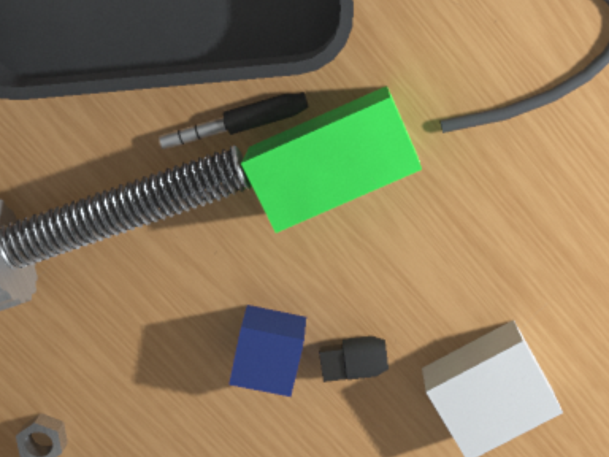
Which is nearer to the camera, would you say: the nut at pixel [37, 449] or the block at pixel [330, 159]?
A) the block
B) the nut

A) the block

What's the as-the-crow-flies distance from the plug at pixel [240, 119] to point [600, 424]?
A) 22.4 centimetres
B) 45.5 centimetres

A) 22.4 centimetres

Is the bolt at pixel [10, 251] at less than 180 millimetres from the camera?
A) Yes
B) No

B) No

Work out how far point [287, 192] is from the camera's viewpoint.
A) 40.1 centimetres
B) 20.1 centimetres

A) 40.1 centimetres

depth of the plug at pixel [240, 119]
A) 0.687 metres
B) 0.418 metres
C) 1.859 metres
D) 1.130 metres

B) 0.418 metres

